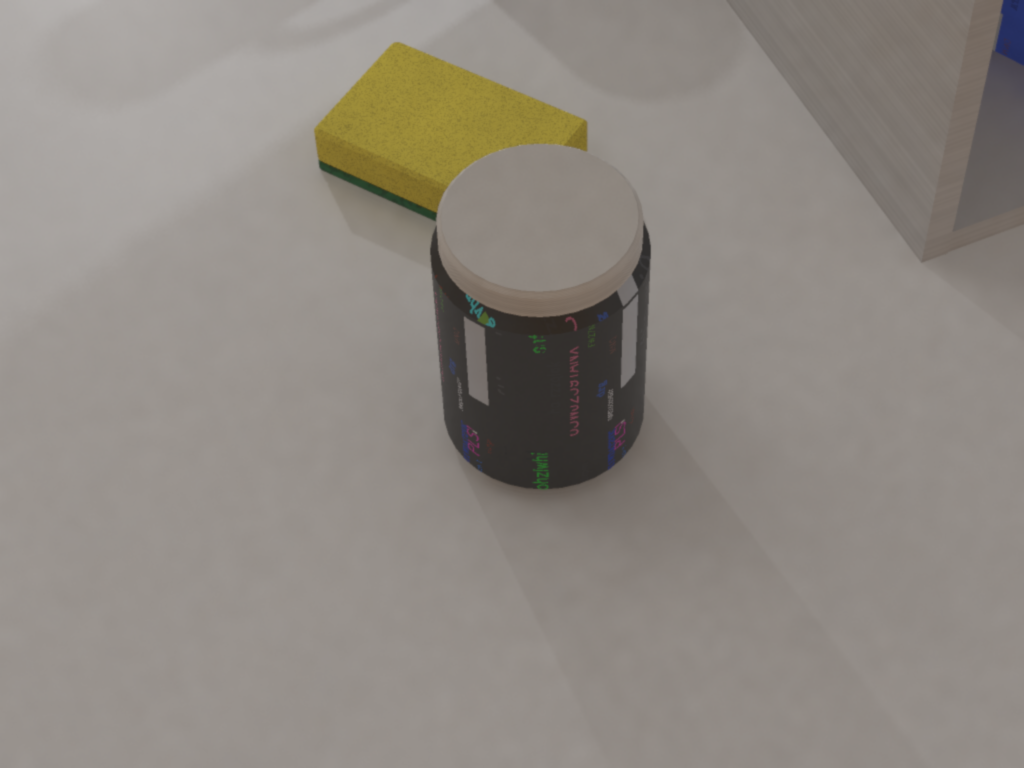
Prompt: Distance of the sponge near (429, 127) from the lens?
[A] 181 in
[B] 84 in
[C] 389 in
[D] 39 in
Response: D

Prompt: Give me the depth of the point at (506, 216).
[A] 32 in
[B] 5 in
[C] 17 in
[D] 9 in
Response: A

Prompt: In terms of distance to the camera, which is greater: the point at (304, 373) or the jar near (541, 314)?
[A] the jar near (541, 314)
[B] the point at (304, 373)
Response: B

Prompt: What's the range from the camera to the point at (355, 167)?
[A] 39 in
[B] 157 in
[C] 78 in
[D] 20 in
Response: A

